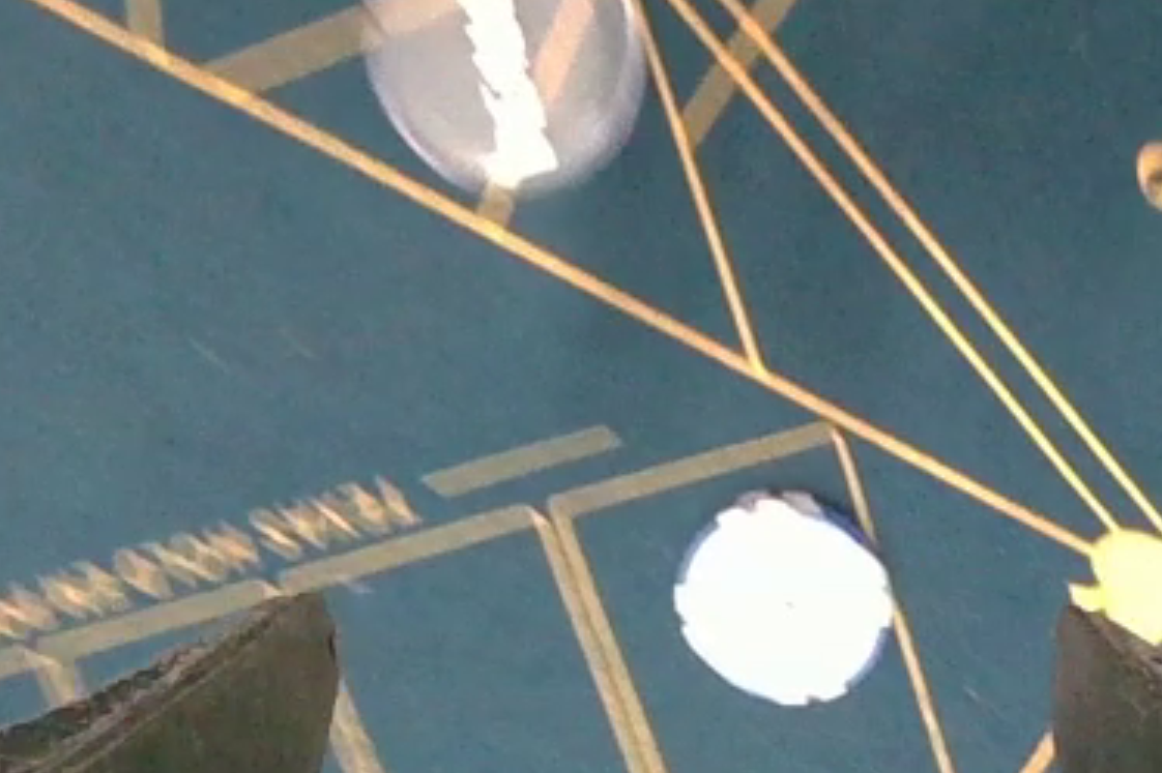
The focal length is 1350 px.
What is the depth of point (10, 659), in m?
0.305
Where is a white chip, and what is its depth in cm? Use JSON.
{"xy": [787, 591], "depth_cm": 26.5}
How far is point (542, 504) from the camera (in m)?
0.272
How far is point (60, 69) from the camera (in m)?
0.264
